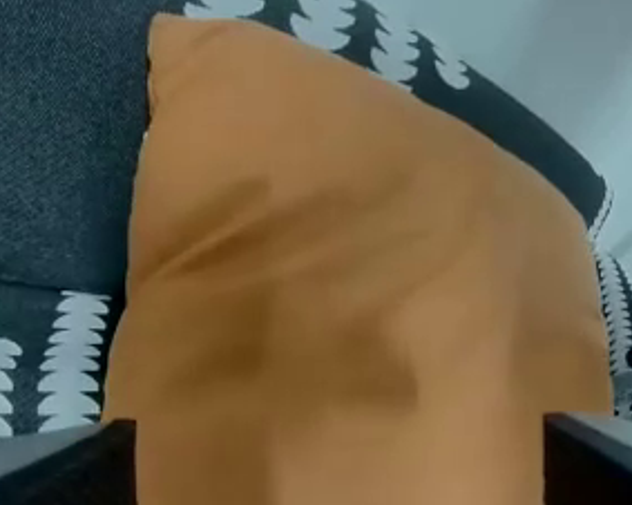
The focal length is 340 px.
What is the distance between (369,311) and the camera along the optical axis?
0.16 metres

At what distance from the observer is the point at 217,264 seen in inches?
6.22

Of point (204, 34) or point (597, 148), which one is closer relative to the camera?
point (204, 34)

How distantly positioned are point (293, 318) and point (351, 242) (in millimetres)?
49

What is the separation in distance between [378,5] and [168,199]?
252 mm

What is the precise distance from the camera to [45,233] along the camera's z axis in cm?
24.1

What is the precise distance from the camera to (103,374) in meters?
0.25

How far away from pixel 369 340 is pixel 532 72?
15.81 inches

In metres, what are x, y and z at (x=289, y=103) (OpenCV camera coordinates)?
(-0.015, -0.078, 0.170)

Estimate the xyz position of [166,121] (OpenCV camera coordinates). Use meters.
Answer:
(-0.080, -0.069, 0.169)

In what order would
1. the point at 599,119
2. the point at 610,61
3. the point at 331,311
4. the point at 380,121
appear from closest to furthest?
the point at 331,311
the point at 380,121
the point at 610,61
the point at 599,119

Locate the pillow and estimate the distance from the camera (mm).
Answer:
[331,322], 158 mm

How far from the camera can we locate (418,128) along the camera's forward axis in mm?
203

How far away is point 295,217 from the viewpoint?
16.5 centimetres

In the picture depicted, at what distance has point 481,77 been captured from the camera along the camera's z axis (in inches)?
12.23

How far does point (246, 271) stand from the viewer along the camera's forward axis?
15.8 cm

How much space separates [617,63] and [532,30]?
0.19m

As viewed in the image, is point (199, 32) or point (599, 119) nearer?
point (199, 32)
